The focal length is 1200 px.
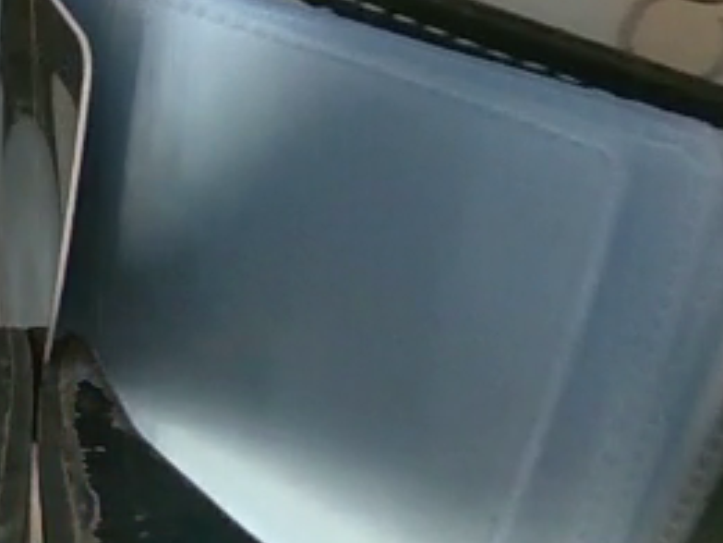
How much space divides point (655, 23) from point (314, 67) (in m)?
0.031

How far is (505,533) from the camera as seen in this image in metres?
0.127

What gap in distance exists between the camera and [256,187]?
13.0cm

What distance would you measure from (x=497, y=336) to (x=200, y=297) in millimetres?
36

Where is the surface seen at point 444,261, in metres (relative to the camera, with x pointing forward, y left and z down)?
(0.120, -0.007, -0.001)

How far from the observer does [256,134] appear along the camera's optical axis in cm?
12.8

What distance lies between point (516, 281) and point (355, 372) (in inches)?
0.86

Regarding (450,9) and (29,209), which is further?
(29,209)

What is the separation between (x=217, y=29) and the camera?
127 mm

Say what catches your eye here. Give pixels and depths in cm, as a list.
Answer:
- holder (416,259): 12.2 cm

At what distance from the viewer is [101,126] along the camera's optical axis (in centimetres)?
14.0

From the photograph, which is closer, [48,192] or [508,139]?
[508,139]

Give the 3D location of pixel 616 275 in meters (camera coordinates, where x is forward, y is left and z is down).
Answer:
(0.112, -0.021, 0.000)

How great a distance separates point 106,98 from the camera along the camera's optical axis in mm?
138

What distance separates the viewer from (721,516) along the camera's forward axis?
12.0cm

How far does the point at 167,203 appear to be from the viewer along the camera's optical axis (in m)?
0.138

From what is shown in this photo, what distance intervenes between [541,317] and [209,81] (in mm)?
42
